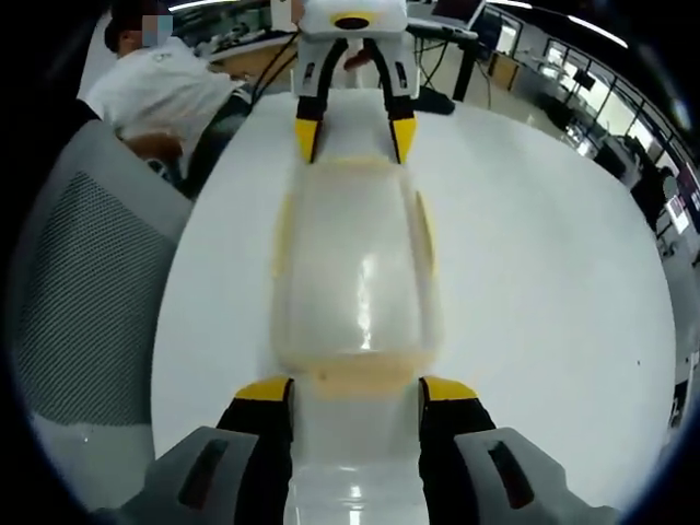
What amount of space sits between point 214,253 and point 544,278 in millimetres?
300

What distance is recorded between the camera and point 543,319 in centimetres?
15.0

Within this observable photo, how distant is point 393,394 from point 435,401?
57 millimetres

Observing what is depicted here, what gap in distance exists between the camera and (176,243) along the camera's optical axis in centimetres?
18.0

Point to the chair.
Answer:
[77,295]

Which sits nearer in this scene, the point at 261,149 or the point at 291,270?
the point at 291,270

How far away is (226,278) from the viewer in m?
0.16

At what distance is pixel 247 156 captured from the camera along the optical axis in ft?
0.73

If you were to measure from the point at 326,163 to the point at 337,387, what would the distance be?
200mm

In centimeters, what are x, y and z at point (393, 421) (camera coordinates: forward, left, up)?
(12.3, -2.5, -9.7)

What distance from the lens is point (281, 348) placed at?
0.14 metres

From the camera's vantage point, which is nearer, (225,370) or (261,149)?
(225,370)

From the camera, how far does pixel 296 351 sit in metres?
0.14

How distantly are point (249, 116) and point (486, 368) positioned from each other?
420 millimetres

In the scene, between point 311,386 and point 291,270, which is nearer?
point 311,386

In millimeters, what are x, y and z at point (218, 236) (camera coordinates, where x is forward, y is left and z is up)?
(177, 119, 29)

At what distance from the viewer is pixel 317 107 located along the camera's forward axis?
0.559ft

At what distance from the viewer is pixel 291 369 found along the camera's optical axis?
0.14 metres
